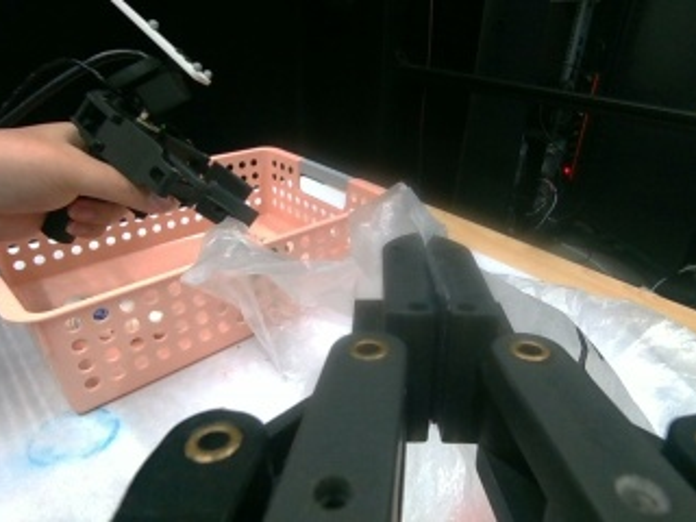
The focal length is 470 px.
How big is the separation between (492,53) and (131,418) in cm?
141.9

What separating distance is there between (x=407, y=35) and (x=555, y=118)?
85.5 centimetres

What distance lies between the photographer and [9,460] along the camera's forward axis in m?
0.283

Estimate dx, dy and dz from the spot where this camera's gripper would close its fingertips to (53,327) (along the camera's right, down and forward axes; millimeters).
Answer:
(-179, 30, 160)

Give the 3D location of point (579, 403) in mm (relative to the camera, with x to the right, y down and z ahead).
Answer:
(30, 18, 58)

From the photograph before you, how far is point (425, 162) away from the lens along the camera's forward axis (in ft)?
5.303

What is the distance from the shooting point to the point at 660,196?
161.8cm

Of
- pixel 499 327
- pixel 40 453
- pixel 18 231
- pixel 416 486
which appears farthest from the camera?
pixel 18 231

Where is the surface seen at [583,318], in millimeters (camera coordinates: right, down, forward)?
(183, 45, 352)

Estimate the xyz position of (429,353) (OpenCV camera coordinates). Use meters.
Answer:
(0.014, 0.016, 0.082)

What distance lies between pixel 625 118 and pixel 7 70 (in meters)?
1.296

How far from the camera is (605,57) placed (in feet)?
5.842

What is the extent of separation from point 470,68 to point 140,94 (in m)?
1.241

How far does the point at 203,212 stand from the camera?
0.341m

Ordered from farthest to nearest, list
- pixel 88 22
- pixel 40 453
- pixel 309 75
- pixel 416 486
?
pixel 309 75
pixel 88 22
pixel 40 453
pixel 416 486

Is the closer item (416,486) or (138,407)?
(416,486)

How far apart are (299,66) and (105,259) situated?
1.213m

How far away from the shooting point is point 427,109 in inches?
60.17

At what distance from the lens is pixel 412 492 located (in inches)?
9.74

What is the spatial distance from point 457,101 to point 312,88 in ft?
1.637

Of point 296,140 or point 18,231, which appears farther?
point 296,140

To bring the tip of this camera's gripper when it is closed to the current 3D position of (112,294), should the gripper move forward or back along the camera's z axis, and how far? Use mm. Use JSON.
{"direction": "forward", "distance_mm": 174}

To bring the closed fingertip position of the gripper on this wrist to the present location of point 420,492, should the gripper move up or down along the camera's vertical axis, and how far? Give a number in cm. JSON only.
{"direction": "down", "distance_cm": 11.6}

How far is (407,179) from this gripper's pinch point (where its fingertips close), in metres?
1.603

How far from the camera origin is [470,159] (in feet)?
5.086

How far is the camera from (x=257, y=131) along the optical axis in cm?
149.8

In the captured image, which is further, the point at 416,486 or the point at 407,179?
the point at 407,179
